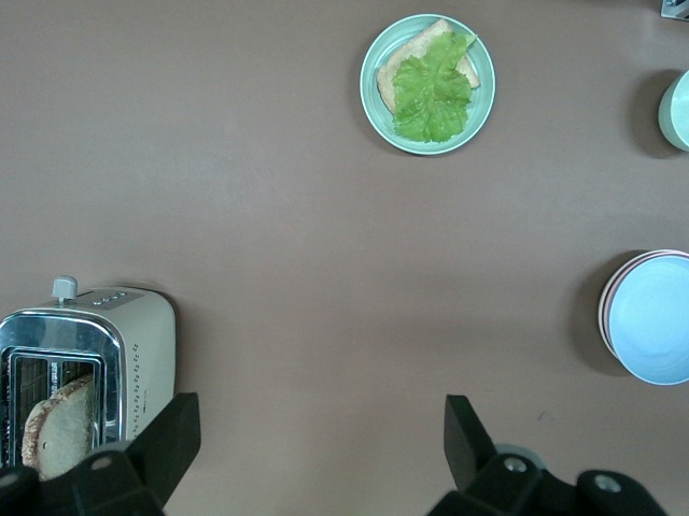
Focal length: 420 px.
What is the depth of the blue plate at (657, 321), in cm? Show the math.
Physical span ≈ 19.2 cm
Edge pixels: (648, 260), (648, 382)
Apparent span = 382 - 260 = 122 px
Distance = focal length · physical span / apparent span = 420 · 19.2 / 122 = 66.1 cm
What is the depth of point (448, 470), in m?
0.691
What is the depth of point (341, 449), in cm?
68.0
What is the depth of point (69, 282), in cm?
51.2
